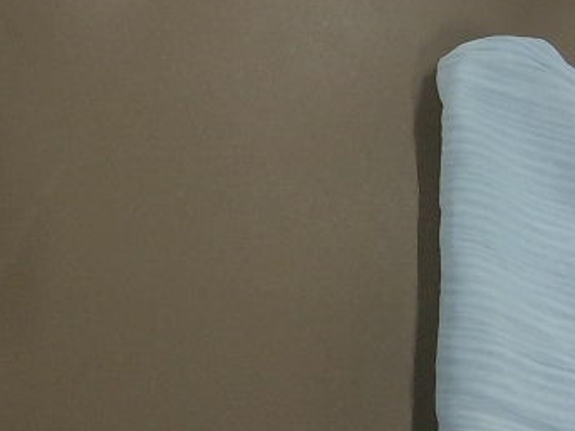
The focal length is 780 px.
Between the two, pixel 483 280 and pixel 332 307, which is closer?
pixel 332 307

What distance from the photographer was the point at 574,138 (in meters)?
0.40

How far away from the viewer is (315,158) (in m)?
0.34

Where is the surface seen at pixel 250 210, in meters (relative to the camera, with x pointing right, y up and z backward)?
(-0.015, 0.002, -0.316)

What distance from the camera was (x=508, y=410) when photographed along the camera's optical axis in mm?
327

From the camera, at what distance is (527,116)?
0.39 metres

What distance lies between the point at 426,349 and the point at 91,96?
6.72 inches

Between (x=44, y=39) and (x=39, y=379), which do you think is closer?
(x=39, y=379)

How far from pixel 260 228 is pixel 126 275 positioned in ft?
0.19

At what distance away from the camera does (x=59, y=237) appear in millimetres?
282

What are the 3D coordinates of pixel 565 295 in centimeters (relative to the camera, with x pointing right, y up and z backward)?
(12.6, -3.6, -36.3)

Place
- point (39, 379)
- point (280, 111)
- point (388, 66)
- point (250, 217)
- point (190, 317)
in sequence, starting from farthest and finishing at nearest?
point (388, 66)
point (280, 111)
point (250, 217)
point (190, 317)
point (39, 379)

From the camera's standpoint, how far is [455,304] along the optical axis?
33.7cm

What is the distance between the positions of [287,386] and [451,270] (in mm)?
92

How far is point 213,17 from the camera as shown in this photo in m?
0.34

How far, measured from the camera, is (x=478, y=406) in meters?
0.32

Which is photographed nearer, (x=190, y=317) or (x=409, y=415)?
(x=190, y=317)

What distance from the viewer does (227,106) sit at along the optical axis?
0.33 m

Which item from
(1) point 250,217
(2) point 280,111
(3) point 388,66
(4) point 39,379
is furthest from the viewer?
(3) point 388,66

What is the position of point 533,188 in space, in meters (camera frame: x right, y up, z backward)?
(0.117, 0.013, -0.378)

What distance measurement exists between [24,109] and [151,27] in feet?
0.22

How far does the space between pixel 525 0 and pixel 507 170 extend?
106 mm
